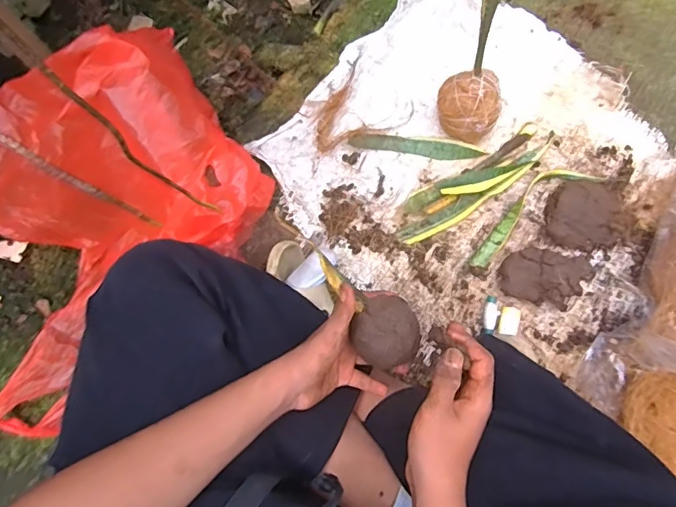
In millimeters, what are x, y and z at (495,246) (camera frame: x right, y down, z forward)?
(233, -12, 716)

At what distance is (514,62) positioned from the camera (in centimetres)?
77.8

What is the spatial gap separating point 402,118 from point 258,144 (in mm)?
226

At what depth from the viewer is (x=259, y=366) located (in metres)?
0.512

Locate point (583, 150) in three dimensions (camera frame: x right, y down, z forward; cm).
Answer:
(38.6, -16.2, 74.0)

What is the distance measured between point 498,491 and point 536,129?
521 mm

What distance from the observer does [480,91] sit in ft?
2.243

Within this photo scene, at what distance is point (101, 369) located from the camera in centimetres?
48.3

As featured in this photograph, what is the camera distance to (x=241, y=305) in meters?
0.535

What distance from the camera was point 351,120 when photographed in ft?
2.473

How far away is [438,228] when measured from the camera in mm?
732

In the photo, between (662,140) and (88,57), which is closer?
(88,57)

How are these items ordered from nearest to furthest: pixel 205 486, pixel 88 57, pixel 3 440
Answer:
pixel 205 486, pixel 88 57, pixel 3 440

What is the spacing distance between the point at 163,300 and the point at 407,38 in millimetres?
555

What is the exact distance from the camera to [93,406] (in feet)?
1.568

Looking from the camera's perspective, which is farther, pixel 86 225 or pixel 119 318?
pixel 86 225

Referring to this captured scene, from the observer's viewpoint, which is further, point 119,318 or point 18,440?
point 18,440

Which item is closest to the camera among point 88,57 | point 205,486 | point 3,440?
point 205,486

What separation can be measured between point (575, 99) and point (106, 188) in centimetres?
70.2

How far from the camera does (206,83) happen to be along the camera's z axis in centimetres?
82.0

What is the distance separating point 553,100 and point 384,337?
0.511 metres

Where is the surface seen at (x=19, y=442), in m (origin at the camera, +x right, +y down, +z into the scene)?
(-0.400, 0.238, 0.696)

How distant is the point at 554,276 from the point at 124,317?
1.776 feet
